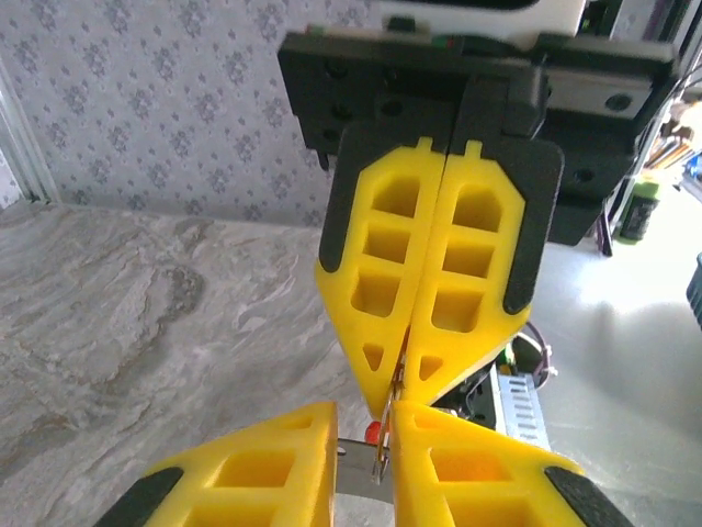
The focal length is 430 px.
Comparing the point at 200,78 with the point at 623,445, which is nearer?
the point at 623,445

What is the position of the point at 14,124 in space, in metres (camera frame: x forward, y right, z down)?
(0.750, -0.602, -0.246)

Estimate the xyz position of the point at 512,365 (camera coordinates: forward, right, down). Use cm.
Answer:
(50.1, 18.3, 11.7)

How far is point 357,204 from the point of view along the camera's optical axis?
0.104 m

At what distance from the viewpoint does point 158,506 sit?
5.6 centimetres

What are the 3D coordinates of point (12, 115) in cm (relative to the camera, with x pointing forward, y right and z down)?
(74.3, -60.0, -25.9)

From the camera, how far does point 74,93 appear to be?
0.719 metres

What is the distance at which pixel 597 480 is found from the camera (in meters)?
0.388

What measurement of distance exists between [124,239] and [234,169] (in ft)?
0.712

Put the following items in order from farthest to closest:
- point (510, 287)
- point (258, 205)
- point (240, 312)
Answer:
point (258, 205)
point (240, 312)
point (510, 287)

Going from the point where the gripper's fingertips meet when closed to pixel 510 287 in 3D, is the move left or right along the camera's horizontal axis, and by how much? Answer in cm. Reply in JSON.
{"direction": "right", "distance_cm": 3.3}

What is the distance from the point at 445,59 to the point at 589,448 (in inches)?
17.03

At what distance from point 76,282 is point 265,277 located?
25.8 cm

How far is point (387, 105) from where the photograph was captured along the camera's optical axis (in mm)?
112

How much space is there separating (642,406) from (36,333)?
0.691 metres

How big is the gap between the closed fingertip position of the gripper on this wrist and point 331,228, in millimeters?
46

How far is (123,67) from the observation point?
684 millimetres

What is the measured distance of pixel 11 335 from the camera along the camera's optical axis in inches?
19.87

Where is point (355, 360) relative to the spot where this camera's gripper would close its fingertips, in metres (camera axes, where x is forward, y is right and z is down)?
(0.008, -0.001, -0.012)

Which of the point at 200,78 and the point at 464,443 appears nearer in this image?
the point at 464,443

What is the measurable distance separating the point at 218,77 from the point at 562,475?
73.6cm

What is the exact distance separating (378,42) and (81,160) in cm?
86.3

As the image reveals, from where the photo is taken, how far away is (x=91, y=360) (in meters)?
0.478

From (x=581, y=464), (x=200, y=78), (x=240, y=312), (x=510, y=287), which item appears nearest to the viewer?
(x=510, y=287)

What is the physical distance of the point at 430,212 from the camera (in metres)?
0.101

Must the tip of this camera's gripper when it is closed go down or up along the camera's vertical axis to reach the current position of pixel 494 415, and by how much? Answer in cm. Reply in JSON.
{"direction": "down", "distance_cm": 11.7}

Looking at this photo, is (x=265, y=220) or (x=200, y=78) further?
(x=265, y=220)
